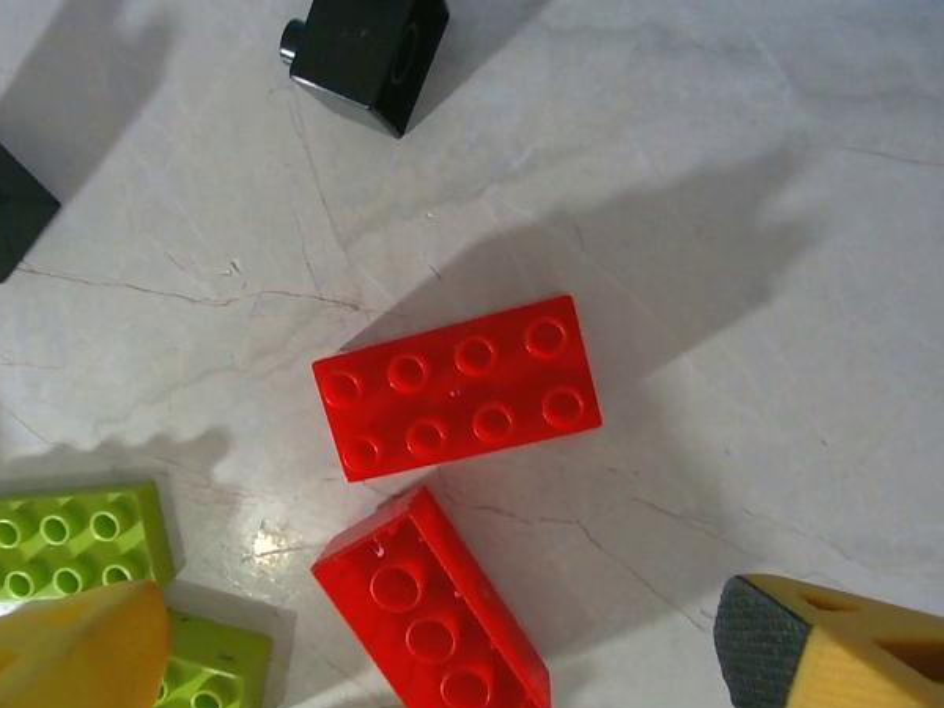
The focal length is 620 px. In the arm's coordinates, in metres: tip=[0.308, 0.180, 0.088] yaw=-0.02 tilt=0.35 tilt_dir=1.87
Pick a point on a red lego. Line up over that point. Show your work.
Red lego: at (400, 575)
Spot straight below the gripper: (473, 472)
Gap right in the picture ~ -0.018 m
Gap up in the picture ~ -0.021 m
Picture right, in the arm's axes = (cos(yaw), sin(yaw)) = (cos(-0.02), sin(-0.02)) = (1.000, -0.020)
Picture up, in the arm's axes = (-sin(yaw), cos(yaw)) = (0.020, 1.000)
Move = gap right * picture right + gap up * picture up = -0.018 * (1.000, -0.020) + (-0.021) * (0.020, 1.000) = (-0.018, -0.021) m
Goal = tip + move = (0.308, 0.180) + (-0.018, -0.021) = (0.290, 0.159) m
Length of the move = sqrt((-0.018)**2 + (-0.021)**2) = 0.028 m
Lined up to begin with (within 0.02 m)? 0.028 >= 0.02, so no
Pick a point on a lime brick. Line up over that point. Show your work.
Lime brick: at (33, 546)
Spot straight below the gripper: (473, 472)
Gap right in the picture ~ -0.130 m
Gap up in the picture ~ -0.025 m
Picture right, in the arm's axes = (cos(yaw), sin(yaw)) = (cos(-0.02), sin(-0.02)) = (1.000, -0.020)
Picture up, in the arm's axes = (-sin(yaw), cos(yaw)) = (0.020, 1.000)
Move = gap right * picture right + gap up * picture up = -0.130 * (1.000, -0.020) + (-0.025) * (0.020, 1.000) = (-0.131, -0.022) m
Goal = tip + move = (0.308, 0.180) + (-0.131, -0.022) = (0.177, 0.158) m
Length of the move = sqrt((-0.131)**2 + (-0.022)**2) = 0.133 m
Lined up to begin with (within 0.02 m)? 0.133 >= 0.02, so no
